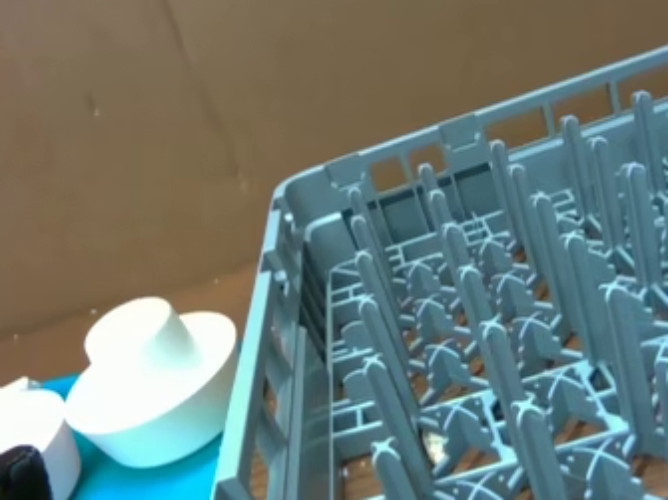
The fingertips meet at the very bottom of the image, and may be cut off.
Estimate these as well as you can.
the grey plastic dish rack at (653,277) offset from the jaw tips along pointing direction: 26.7 centimeters
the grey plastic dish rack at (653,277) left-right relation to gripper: Right
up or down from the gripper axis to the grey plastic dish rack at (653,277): Down
